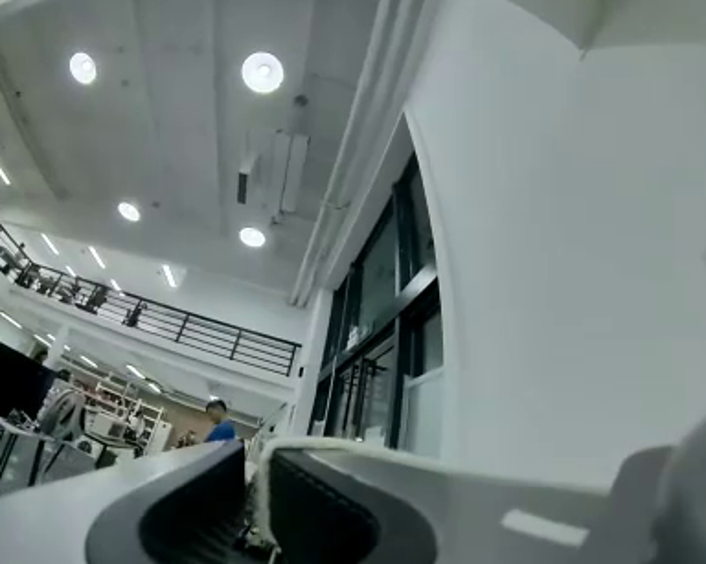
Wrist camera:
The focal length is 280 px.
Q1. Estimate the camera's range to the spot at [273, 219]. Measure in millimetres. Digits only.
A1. 5956

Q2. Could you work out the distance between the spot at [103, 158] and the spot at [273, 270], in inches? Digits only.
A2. 214.2

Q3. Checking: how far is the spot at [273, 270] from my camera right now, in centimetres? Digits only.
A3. 744.4

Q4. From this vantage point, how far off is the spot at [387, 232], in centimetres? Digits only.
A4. 443.1

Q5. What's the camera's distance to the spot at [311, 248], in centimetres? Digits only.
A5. 573.3

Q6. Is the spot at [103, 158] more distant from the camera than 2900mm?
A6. Yes

